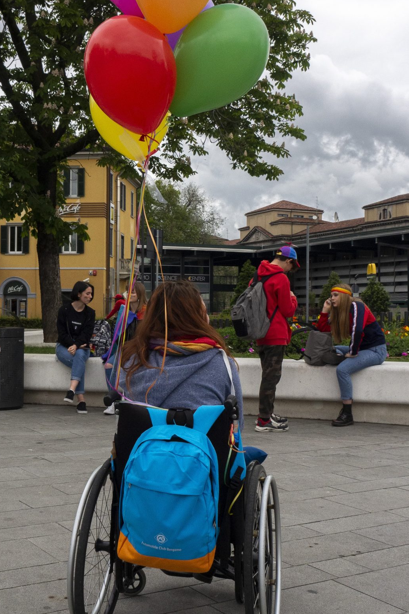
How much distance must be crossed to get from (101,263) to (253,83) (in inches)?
1695

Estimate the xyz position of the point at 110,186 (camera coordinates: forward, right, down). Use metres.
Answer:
(47.12, -5.97, -7.65)

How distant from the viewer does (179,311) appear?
3306 mm

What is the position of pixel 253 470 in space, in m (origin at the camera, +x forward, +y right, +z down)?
(3.21, 0.21, 0.69)

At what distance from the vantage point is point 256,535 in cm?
334

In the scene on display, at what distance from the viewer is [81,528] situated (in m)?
2.97

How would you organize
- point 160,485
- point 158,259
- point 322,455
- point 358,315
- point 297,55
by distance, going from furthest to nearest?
point 297,55 > point 358,315 > point 322,455 > point 158,259 > point 160,485

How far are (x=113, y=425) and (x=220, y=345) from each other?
558cm

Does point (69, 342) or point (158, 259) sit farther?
point (69, 342)

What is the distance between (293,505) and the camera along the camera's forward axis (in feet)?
17.5

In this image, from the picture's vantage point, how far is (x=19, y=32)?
1599cm

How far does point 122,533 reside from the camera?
9.62 ft

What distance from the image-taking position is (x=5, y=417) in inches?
359

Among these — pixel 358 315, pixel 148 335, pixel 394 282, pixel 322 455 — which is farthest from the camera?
pixel 394 282

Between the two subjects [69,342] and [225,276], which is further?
[225,276]

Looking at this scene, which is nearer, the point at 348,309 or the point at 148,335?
the point at 148,335

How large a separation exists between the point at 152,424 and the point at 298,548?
1881mm

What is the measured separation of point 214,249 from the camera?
188ft

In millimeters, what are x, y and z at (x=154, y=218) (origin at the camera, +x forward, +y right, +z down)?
(72117, -4829, -8532)

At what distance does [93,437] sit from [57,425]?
842mm

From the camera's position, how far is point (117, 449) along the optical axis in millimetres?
3072

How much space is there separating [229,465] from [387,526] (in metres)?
2.19

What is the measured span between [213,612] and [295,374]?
5.74m
